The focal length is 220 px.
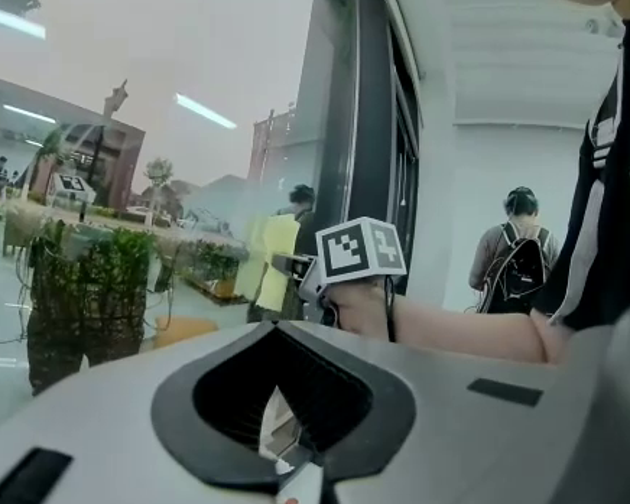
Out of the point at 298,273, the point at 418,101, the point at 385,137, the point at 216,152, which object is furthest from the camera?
the point at 418,101

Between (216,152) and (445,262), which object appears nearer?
(216,152)

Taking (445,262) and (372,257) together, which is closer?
(372,257)

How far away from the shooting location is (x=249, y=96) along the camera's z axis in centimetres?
47.1

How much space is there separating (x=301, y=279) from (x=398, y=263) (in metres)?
0.129

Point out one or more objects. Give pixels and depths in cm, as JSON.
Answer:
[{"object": "cloth", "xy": [275, 246], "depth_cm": 35.4}]

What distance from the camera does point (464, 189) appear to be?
1323mm

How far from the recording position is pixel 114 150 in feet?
0.841

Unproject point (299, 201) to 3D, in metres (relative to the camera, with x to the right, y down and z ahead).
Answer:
(-0.044, -0.155, 0.657)

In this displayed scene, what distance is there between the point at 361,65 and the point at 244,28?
454mm

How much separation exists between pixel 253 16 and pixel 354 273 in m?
0.751

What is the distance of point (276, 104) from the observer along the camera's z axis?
547 millimetres

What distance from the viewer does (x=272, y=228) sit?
35.2 cm

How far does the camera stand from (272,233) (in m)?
0.353

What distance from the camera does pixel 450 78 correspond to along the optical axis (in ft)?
4.234

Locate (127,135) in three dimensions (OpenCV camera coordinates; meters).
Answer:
(-0.335, -0.207, 0.267)

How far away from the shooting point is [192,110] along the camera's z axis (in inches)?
14.27

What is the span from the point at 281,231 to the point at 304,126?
1.585ft
